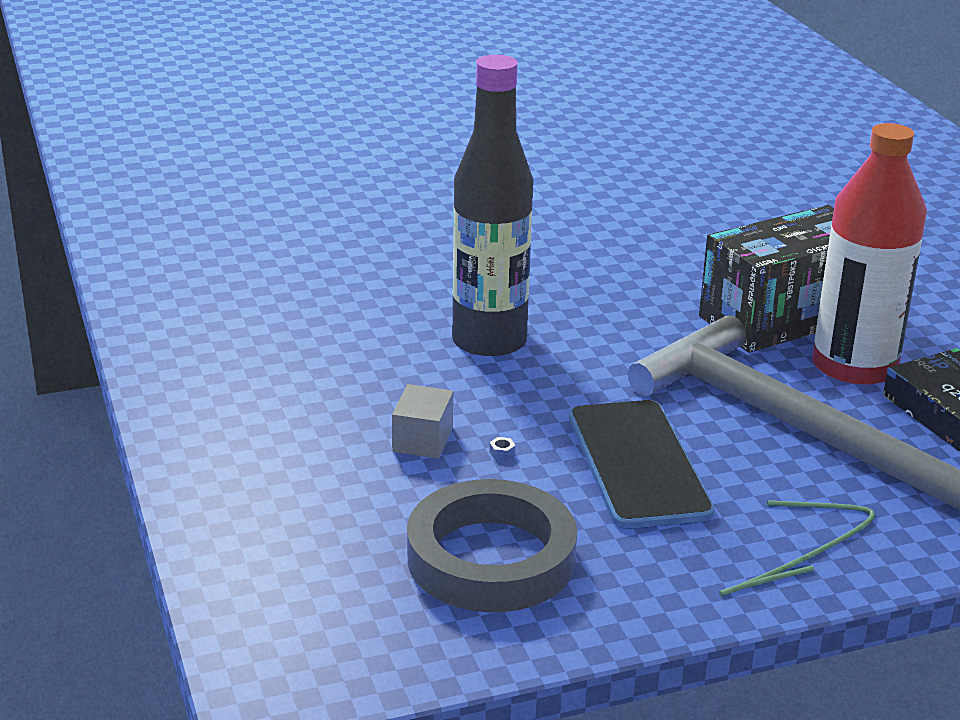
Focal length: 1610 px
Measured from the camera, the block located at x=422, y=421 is 1.12m away.
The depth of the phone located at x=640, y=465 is 1.12m.
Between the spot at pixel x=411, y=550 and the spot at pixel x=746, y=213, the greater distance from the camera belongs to the spot at pixel x=746, y=213.
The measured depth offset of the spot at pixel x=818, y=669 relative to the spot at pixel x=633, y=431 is 1.11m.
